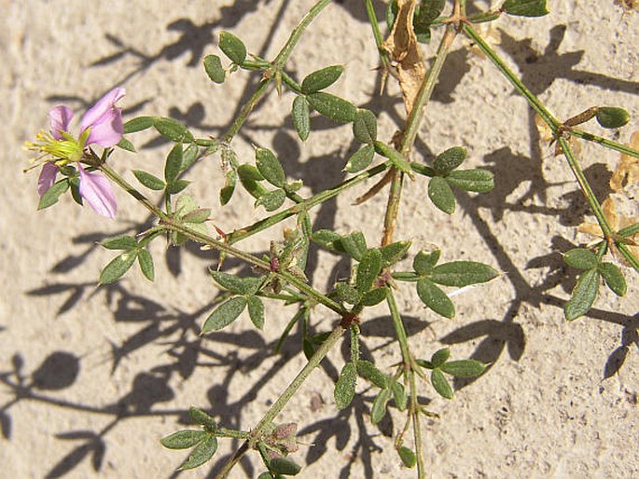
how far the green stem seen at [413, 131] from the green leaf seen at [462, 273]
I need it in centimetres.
2
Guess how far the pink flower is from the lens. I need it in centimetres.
13
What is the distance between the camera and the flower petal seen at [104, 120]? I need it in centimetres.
13
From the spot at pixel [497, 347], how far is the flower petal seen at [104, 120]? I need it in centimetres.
7
